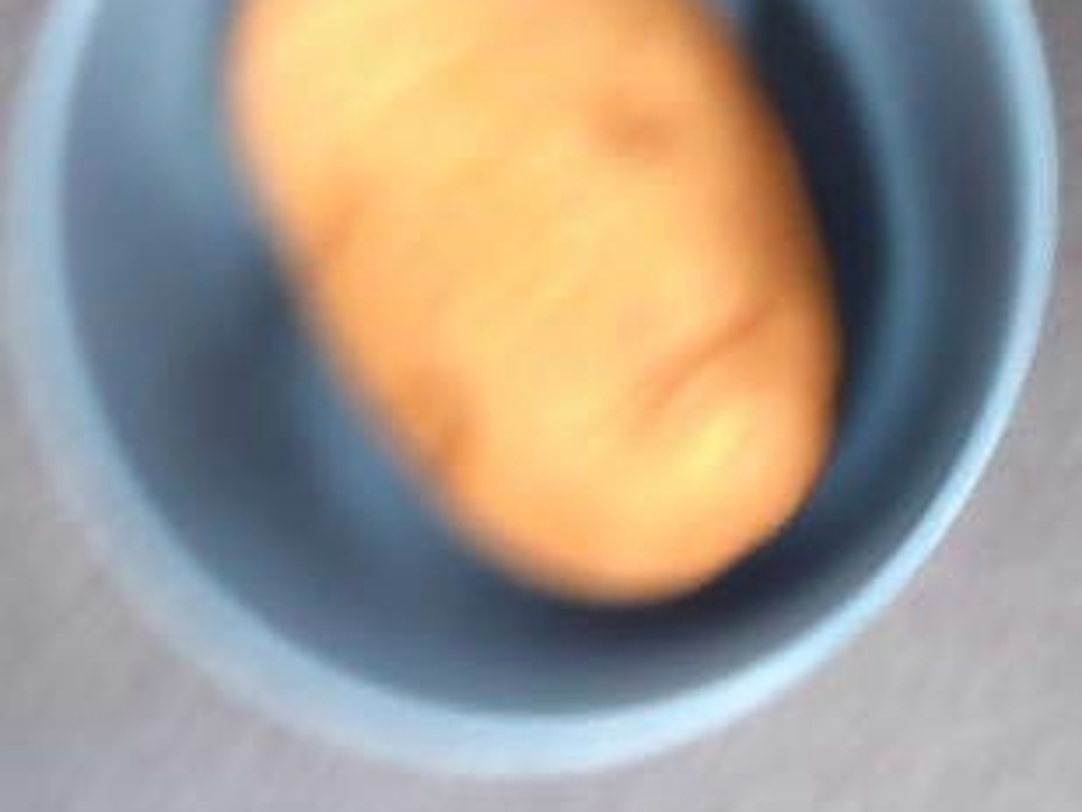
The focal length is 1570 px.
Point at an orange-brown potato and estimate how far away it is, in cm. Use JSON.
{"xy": [537, 211], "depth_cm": 17.3}
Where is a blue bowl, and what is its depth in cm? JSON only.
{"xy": [155, 523], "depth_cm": 19.4}
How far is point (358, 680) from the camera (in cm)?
19.4
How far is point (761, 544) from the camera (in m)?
0.207
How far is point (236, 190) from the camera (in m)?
0.213
